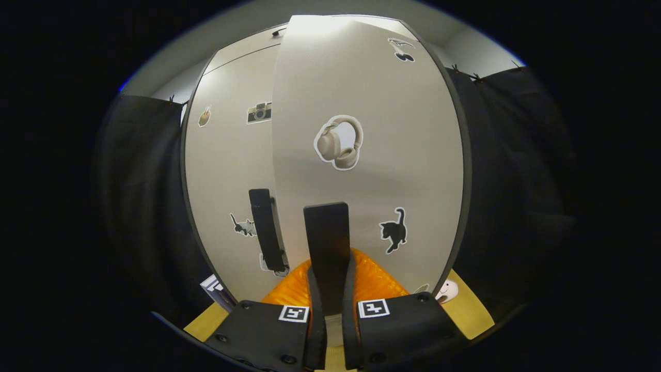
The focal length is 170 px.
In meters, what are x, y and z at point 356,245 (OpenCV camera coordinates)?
(0.024, 0.059, 0.146)

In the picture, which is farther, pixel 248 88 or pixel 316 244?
pixel 248 88

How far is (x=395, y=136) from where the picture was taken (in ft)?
0.45

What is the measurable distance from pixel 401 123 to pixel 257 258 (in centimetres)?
22.8

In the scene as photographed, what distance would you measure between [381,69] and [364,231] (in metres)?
0.19

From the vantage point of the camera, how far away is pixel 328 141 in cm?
13.3

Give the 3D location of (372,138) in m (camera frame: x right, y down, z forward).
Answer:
(0.036, -0.052, 0.136)

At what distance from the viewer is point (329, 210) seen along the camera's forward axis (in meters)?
0.12

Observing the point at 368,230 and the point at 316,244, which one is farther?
the point at 368,230

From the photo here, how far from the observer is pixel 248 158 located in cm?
15.9

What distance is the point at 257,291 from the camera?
174 millimetres

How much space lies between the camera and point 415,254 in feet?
0.52

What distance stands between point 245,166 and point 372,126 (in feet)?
0.45

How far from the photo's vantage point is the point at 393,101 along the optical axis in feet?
0.43

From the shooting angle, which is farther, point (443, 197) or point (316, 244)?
point (443, 197)

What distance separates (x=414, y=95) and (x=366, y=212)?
14.6 centimetres

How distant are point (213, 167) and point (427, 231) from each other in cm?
25.6

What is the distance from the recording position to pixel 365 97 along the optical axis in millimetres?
129

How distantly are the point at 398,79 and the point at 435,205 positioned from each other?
15.6 cm

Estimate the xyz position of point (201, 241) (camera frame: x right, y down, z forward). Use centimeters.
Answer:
(-17.7, 7.9, 16.3)

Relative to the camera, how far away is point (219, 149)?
0.504 ft
